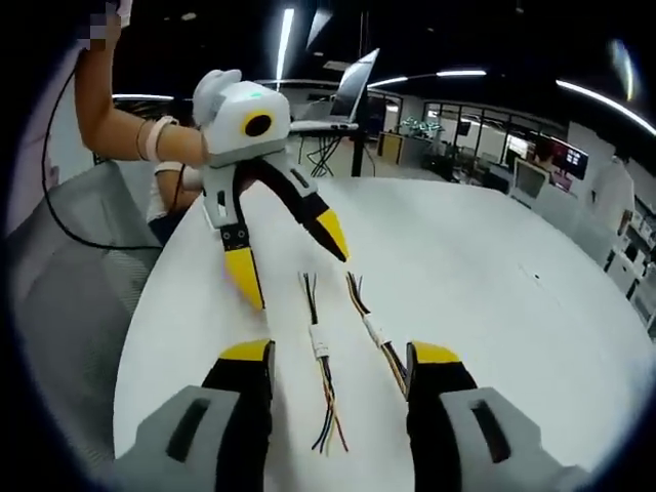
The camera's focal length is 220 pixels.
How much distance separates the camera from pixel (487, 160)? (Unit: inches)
Maybe 138.9 inches.
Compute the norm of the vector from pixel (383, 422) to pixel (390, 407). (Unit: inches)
Approximately 0.5 inches.
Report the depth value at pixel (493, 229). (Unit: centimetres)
I'd say 39.9 centimetres.
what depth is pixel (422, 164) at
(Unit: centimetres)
That's 446.0 centimetres.
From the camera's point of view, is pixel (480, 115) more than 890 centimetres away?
No.
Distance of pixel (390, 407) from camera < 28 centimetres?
Yes.
